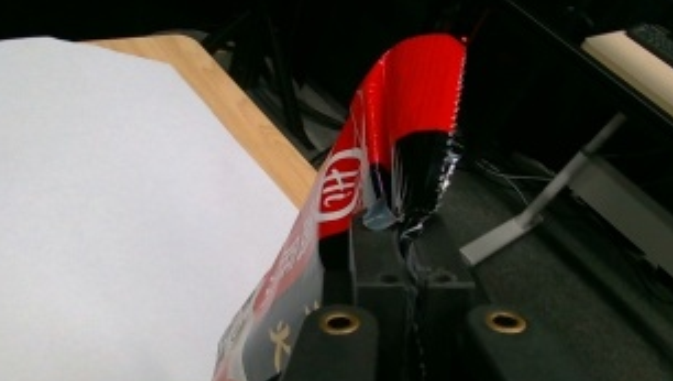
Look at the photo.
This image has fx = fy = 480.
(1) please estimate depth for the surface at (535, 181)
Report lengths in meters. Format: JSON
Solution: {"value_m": 1.92}
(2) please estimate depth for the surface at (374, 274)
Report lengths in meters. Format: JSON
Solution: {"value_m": 0.08}
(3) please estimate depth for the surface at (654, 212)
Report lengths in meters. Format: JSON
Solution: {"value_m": 1.41}
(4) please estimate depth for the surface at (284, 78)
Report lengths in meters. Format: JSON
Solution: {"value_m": 1.56}
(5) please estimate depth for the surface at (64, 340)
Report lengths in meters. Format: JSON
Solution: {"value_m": 0.33}
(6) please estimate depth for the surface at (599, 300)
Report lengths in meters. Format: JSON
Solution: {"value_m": 1.64}
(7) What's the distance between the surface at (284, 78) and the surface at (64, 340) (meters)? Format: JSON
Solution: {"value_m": 1.32}
